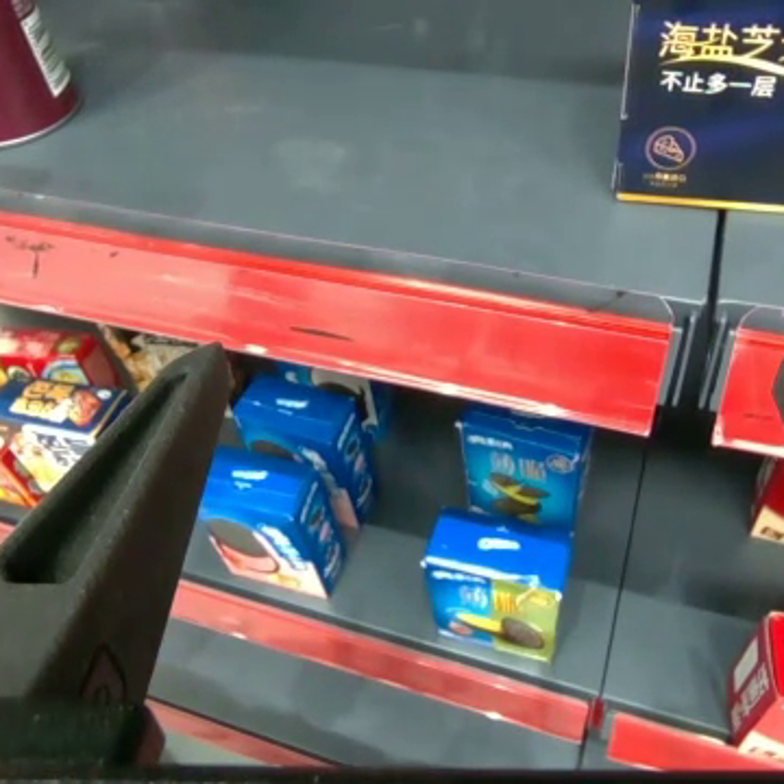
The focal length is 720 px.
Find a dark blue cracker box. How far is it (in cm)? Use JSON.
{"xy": [495, 565], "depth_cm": 48.5}
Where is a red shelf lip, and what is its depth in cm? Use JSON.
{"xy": [447, 338], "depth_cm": 26.9}
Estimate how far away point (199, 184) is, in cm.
30.7
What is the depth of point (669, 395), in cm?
25.4
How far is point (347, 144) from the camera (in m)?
0.32
